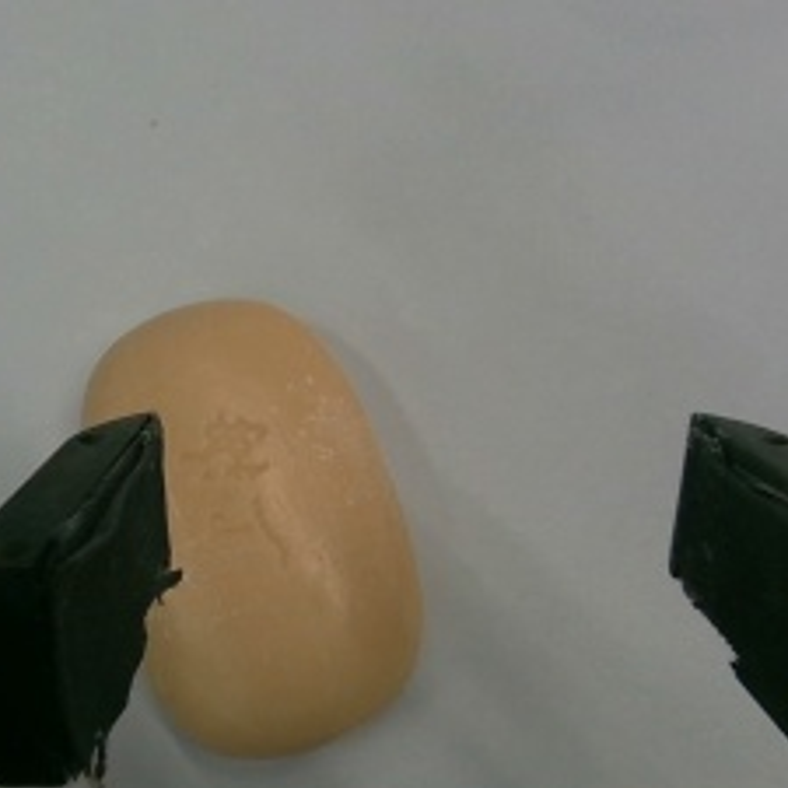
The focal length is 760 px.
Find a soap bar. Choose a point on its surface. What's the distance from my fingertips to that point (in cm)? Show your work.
Where the fingertips would meet: at (416, 464), depth ≈ 11.2 cm
Soap bar: at (281, 649), depth ≈ 13.5 cm
Ahead = object depth - fingertip depth = 13.5 - 11.2 = 2.3 cm
Right of the fingertips ≈ -2.2 cm
Down from the fingertips ≈ 3.4 cm
Total distance = √(ahead² + right² + down²) = √(2.3² + (-2.2)² + 3.4²) = 4.7 cm
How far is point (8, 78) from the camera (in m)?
0.20
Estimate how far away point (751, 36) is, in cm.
21.4
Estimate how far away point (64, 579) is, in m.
0.07
